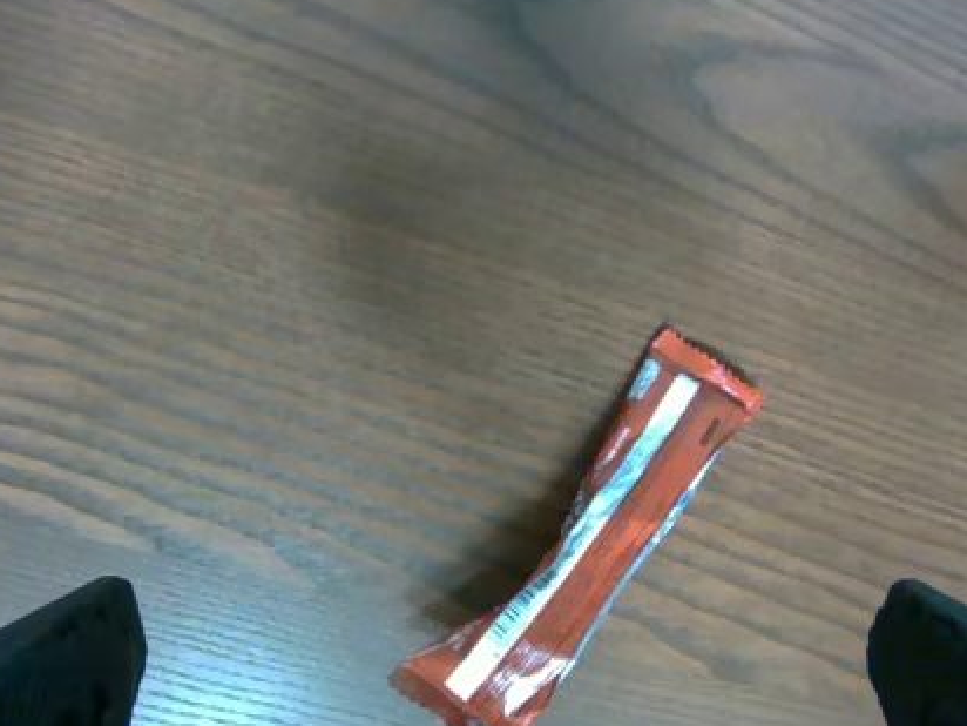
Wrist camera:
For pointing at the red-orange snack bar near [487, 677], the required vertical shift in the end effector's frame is down.
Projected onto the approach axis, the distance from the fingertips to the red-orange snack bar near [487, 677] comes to 4.4 in.
